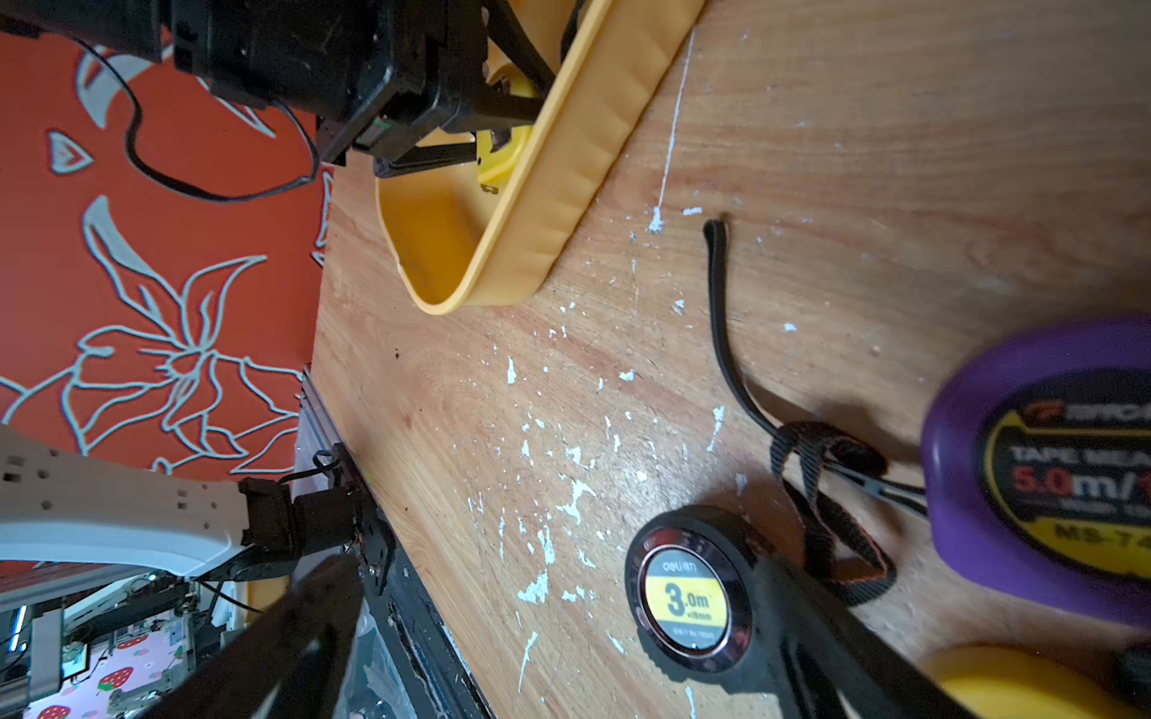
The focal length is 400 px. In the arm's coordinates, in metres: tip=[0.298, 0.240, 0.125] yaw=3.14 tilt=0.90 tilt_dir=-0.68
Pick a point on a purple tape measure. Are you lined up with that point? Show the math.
Purple tape measure: pixel (1037, 430)
Where the gripper would land, going straight down: (746, 486)
Gap right in the picture ≈ 0.081 m
Gap up in the picture ≈ 0.034 m
Picture right, in the arm's axes = (cos(yaw), sin(yaw)) = (cos(3.14), sin(3.14)) = (-1.000, 0.002)
Picture up, in the arm's axes = (-sin(yaw), cos(yaw)) = (-0.002, -1.000)
Move = gap right × picture right + gap up × picture up = 0.081 × (-1.000, 0.002) + 0.034 × (-0.002, -1.000) = (-0.081, -0.034) m
New position = tip + move = (0.298, 0.240) + (-0.081, -0.034) = (0.217, 0.206) m
Distance to move = √((-0.081)² + (-0.034)²) = 0.088 m
Lined up (within 0.02 m)? 0.088 ≥ 0.02, so no
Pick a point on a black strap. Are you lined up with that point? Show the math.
Black strap: pixel (829, 450)
Where the gripper would land, going straight down: (746, 486)
Gap right in the picture ≈ 0.034 m
Gap up in the picture ≈ 0.020 m
Picture right, in the arm's axes = (cos(yaw), sin(yaw)) = (cos(3.14), sin(3.14)) = (-1.000, 0.002)
Picture up, in the arm's axes = (-sin(yaw), cos(yaw)) = (-0.002, -1.000)
Move = gap right × picture right + gap up × picture up = 0.034 × (-1.000, 0.002) + 0.020 × (-0.002, -1.000) = (-0.034, -0.020) m
New position = tip + move = (0.298, 0.240) + (-0.034, -0.020) = (0.264, 0.220) m
Distance to move = √((-0.034)² + (-0.020)²) = 0.039 m
Lined up (within 0.02 m)? 0.039 ≥ 0.02, so no
